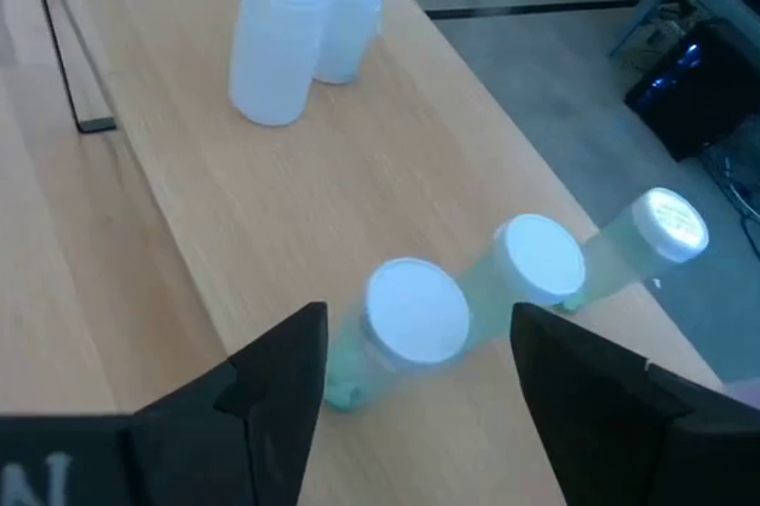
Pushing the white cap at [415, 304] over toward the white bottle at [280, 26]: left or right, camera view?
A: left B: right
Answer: A: left
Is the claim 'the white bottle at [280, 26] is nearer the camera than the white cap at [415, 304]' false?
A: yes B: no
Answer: A: yes
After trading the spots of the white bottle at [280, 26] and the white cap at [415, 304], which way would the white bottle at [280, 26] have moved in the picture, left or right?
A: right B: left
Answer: A: right
